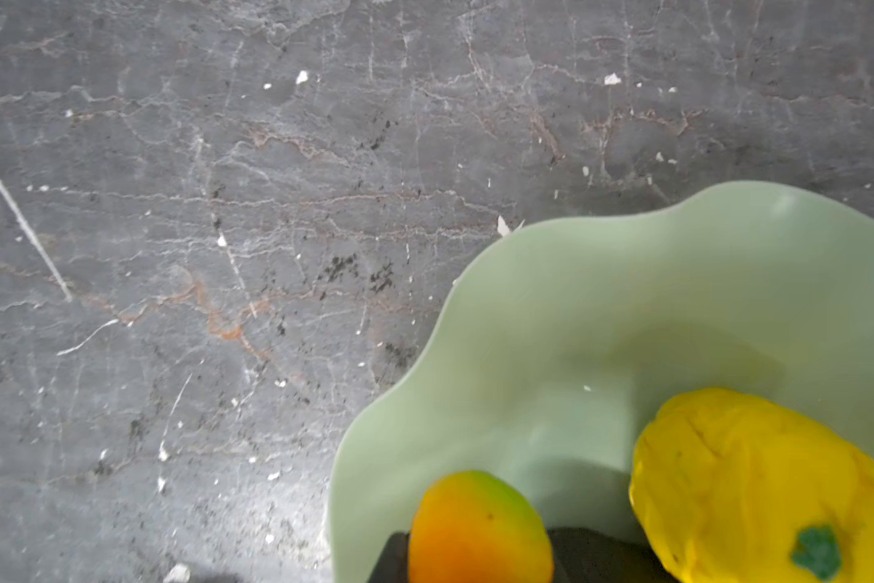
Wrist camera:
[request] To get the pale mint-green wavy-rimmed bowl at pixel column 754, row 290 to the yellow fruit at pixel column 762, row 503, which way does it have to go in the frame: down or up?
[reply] down
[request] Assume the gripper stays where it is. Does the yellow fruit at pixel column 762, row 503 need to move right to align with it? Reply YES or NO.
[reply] NO
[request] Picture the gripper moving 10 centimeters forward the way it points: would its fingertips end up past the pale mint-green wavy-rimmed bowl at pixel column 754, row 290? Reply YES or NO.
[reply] YES
